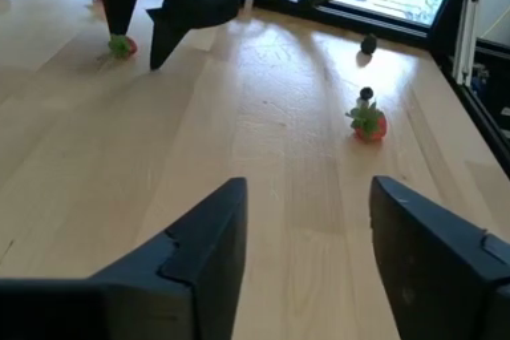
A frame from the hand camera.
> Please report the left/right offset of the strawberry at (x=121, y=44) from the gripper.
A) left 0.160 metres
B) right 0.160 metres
A) left 0.160 metres
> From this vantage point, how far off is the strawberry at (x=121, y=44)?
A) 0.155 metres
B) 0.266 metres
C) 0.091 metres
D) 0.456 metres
D) 0.456 metres
